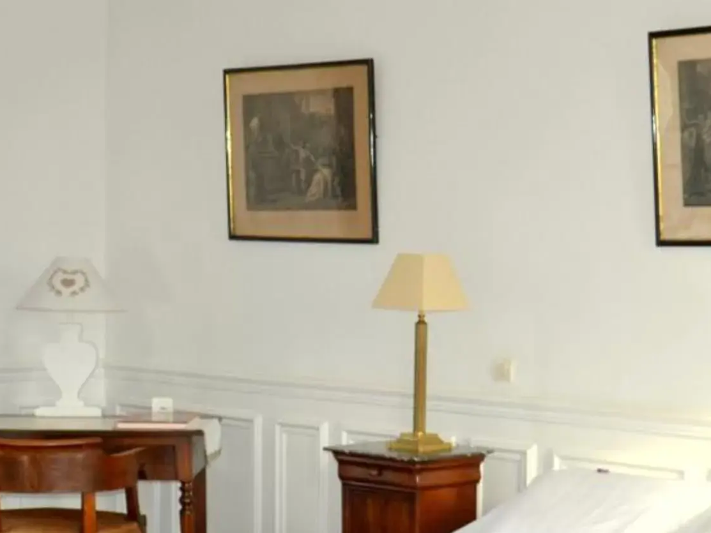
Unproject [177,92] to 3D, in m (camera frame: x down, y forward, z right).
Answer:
(-0.67, 7.00, -0.69)

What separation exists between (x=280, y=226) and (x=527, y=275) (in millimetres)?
1216

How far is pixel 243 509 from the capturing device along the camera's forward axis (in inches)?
264

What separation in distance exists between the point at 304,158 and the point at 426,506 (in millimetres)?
1551

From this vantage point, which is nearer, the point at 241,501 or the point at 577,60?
the point at 577,60

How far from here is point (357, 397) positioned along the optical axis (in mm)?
6214

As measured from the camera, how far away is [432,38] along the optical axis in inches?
236

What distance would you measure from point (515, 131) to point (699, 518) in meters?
1.55

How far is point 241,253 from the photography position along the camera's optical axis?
6.73m

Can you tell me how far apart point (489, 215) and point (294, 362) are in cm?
110

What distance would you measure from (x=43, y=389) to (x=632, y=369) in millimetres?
2793

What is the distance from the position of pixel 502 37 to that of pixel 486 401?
1.17 m

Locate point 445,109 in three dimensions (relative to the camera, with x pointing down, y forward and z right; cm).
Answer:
(-52, 594, 30)

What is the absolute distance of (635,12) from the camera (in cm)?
534

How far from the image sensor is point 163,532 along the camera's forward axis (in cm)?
705

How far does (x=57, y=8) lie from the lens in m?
7.21

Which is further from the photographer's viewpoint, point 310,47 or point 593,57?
point 310,47

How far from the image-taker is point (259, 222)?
261 inches

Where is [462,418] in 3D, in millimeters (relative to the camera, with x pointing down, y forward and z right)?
(501, 5844, 354)

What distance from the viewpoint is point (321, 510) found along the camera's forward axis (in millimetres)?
6353
